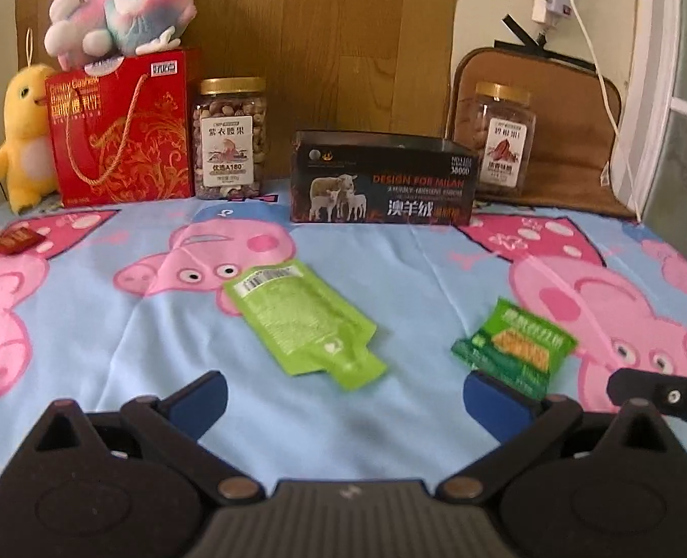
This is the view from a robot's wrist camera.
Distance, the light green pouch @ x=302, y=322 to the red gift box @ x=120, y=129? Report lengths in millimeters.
363
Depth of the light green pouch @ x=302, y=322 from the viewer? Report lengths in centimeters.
24.2
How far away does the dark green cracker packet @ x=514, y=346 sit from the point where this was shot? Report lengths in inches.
8.6
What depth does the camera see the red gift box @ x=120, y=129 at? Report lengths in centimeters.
38.8
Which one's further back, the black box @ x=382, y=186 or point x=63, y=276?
black box @ x=382, y=186
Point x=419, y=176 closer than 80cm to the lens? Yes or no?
yes
